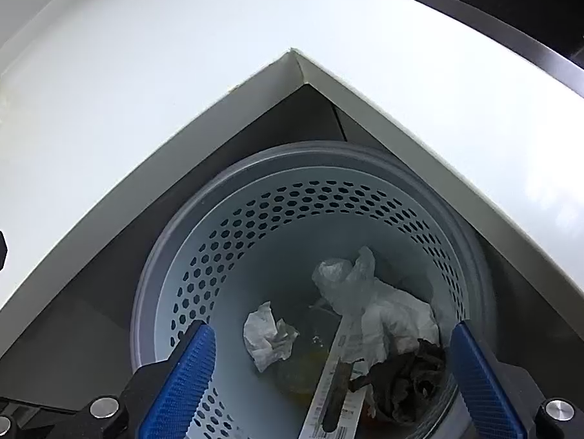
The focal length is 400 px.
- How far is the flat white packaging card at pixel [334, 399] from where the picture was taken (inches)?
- 14.3 in
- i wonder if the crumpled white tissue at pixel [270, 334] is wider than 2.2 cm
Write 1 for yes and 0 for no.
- 1
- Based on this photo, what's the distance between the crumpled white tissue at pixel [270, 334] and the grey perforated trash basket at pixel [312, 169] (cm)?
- 17.8 cm
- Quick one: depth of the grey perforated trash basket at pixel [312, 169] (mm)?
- 307 mm
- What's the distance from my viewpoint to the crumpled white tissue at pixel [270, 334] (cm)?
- 38.9 cm
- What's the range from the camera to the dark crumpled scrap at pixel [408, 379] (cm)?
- 36.8 cm
